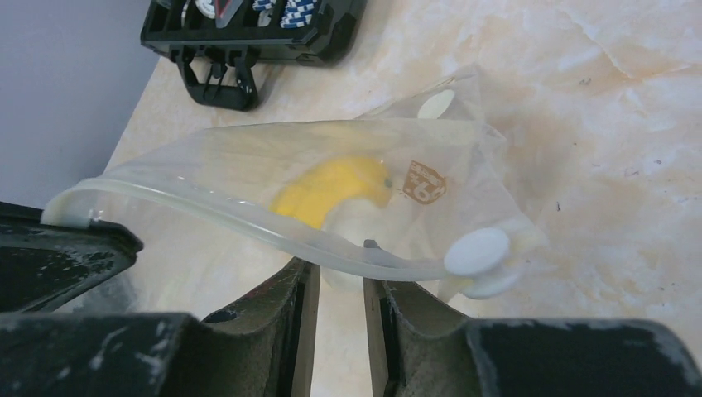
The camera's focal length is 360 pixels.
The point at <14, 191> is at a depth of 21.4 inches.
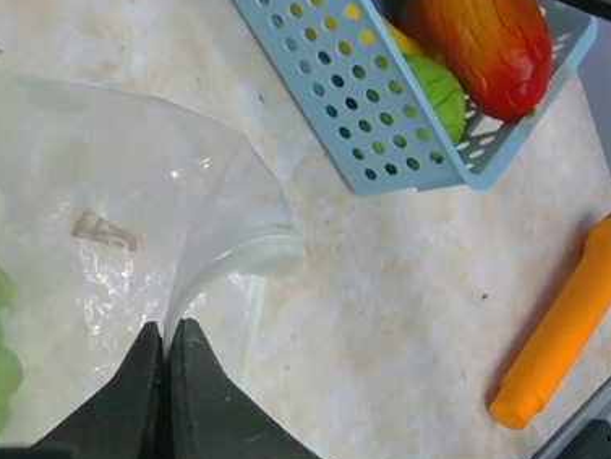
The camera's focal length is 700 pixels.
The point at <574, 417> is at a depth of 23.3 inches.
